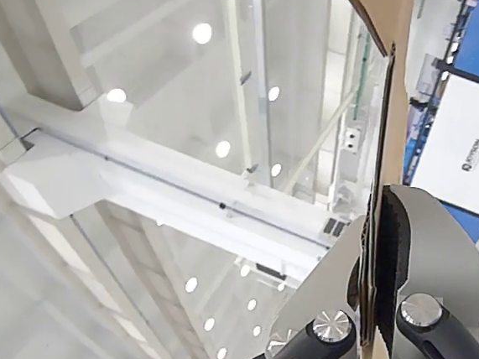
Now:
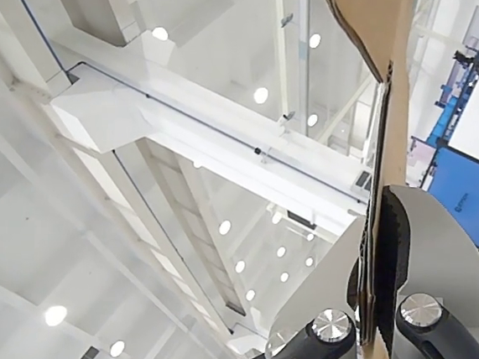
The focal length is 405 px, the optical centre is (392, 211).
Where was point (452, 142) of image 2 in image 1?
[415, 182]
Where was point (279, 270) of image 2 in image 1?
[251, 324]
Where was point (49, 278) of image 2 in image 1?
[2, 355]
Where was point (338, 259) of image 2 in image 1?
moved
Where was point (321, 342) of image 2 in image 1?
on the gripper
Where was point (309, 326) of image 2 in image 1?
on the gripper
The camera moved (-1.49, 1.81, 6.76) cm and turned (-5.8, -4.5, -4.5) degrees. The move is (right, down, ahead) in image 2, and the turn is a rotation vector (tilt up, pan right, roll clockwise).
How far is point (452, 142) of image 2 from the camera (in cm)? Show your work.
Same point in image 1: (415, 182)
Lens distortion: small
Corrected for the turn = (415, 182) rotated by (5.8, 4.5, 4.5) degrees = (451, 143)
Disparity in x = 451 - 452 = -1 px, too small to triangulate
Estimated depth ≈ 388.8 cm
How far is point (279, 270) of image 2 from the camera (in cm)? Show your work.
Same point in image 1: (251, 324)
Lens distortion: small
Corrected for the turn = (251, 324) rotated by (5.8, 4.5, 4.5) degrees = (282, 269)
Disparity in x = 282 - 279 = 3 px, too small to triangulate
Estimated depth ≈ 617.3 cm
